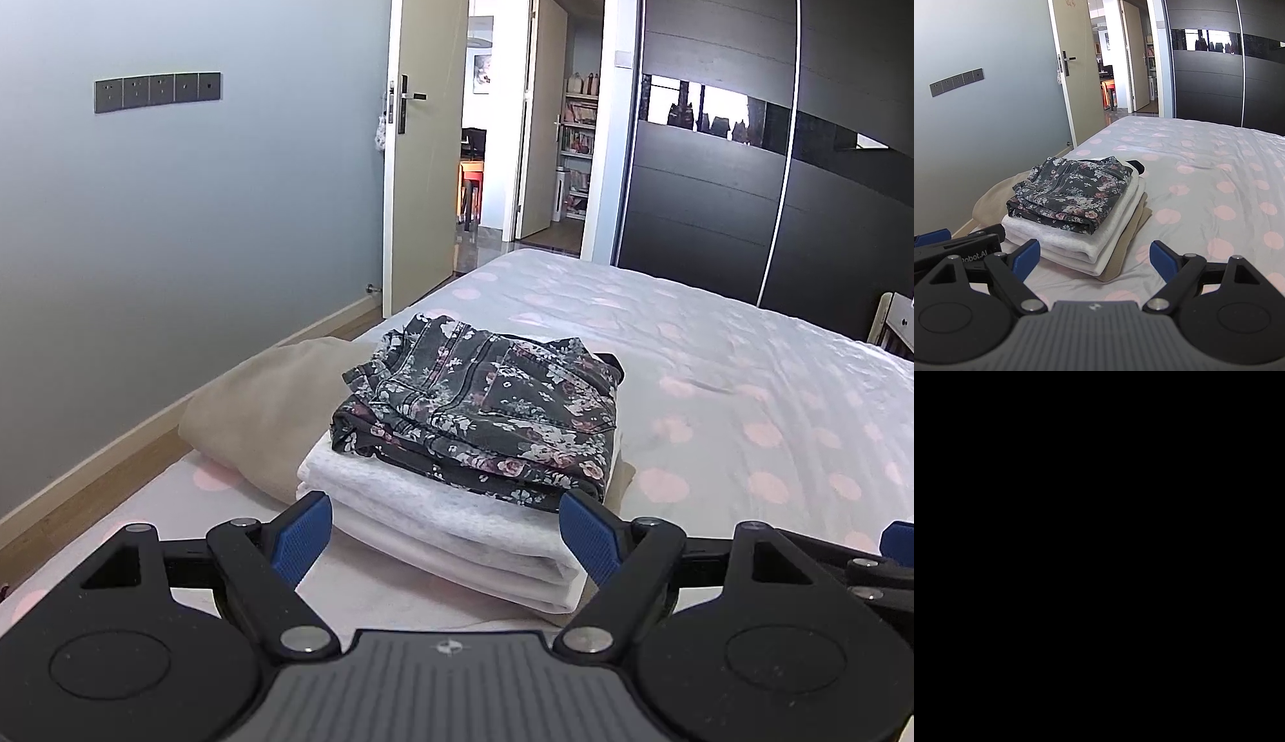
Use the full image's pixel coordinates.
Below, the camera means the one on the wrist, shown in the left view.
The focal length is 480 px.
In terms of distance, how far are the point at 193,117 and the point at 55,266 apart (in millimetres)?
564

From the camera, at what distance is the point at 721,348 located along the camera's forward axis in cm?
95.8

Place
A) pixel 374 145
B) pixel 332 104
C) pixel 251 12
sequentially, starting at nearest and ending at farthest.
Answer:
pixel 251 12 → pixel 332 104 → pixel 374 145

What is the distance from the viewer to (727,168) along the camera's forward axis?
182.5 cm

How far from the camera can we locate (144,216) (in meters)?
1.05

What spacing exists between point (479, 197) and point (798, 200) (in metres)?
2.40

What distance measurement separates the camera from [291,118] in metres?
1.38

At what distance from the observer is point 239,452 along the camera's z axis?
0.50 meters

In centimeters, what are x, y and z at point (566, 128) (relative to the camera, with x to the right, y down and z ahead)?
(96.7, -213.0, 375.1)

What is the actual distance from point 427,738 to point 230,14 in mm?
1576

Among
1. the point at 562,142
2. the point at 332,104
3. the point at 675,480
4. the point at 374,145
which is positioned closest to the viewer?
the point at 675,480

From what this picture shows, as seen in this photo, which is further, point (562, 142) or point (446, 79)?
point (562, 142)

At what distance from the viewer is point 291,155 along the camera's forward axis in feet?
4.74

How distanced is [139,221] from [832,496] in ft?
5.33

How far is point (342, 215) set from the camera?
176.9 cm

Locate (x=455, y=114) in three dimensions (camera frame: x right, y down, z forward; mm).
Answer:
(-2, -1284, 2161)

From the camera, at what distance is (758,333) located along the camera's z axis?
3.495 feet

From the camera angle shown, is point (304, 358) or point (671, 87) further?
point (671, 87)

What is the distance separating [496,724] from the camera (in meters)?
0.04

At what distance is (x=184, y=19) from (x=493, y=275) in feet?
3.79

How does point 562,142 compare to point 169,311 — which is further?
point 562,142

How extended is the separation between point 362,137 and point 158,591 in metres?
1.91

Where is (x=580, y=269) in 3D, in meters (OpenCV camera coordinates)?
(0.369, -0.305, 1.379)
